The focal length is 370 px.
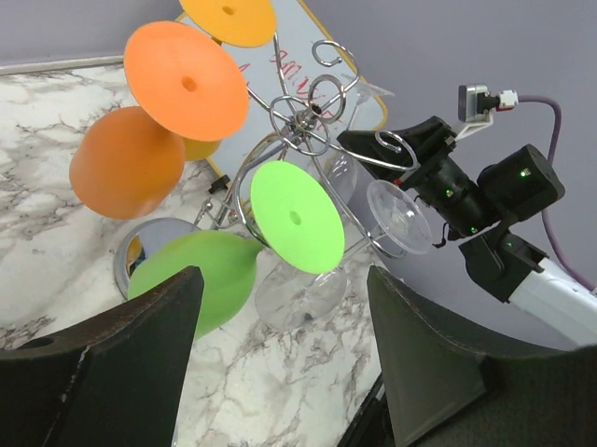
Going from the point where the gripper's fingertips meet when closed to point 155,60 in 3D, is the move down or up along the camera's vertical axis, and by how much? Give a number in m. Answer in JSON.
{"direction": "up", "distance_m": 0.114}

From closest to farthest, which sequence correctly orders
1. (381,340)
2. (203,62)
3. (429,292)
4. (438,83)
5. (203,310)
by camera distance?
(381,340) → (203,62) → (203,310) → (438,83) → (429,292)

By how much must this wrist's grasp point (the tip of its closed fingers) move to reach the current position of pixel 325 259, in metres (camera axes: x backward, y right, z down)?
(-0.069, 0.021, 0.000)

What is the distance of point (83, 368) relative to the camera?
0.07 metres

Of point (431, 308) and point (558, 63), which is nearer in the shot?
point (431, 308)

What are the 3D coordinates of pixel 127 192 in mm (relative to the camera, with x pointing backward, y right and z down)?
(-283, -136, -28)

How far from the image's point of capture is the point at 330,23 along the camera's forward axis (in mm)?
687

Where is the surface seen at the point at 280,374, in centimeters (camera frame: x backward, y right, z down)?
(-54.2, -3.2, 21.9)

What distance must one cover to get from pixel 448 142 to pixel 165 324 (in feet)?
1.26

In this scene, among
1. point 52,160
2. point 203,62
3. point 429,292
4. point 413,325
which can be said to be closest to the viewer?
point 413,325

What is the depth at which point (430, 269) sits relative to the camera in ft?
2.64

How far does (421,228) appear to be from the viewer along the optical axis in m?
0.28

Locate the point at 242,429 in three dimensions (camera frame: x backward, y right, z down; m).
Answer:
(-0.475, -0.078, 0.264)

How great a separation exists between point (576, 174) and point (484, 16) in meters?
0.29

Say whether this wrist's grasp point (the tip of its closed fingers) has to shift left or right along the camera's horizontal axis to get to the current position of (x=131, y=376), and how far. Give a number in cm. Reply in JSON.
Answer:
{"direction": "left", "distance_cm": 3.4}

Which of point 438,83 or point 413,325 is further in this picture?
point 438,83

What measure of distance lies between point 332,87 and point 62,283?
46.6 centimetres

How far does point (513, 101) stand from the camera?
1.292ft

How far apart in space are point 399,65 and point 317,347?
1.688 feet

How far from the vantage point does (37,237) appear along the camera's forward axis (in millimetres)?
433

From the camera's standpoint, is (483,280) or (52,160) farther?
(52,160)

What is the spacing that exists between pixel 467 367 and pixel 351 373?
60.5 centimetres

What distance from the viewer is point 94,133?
26.7 centimetres

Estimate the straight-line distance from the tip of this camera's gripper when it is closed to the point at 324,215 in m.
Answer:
0.10

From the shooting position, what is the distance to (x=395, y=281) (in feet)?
0.40

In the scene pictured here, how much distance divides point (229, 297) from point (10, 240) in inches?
12.81

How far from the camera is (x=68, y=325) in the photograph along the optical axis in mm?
414
